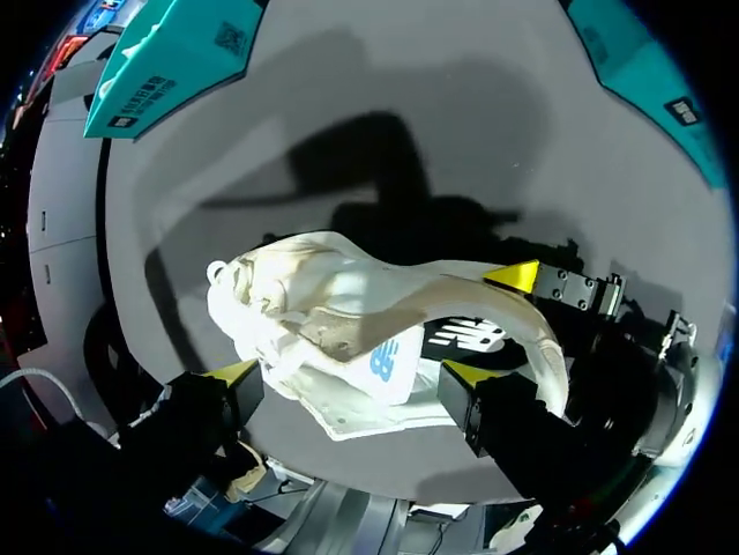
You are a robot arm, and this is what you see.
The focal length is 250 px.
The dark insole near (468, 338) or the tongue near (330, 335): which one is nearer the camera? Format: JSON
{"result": "tongue"}
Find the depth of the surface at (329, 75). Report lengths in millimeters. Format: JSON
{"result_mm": 171}
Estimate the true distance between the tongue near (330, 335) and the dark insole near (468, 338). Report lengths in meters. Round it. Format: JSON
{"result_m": 0.10}
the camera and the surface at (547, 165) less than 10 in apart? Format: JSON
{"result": true}
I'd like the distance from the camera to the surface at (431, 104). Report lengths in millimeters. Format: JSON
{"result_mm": 157}
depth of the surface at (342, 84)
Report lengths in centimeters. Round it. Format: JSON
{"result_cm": 17}
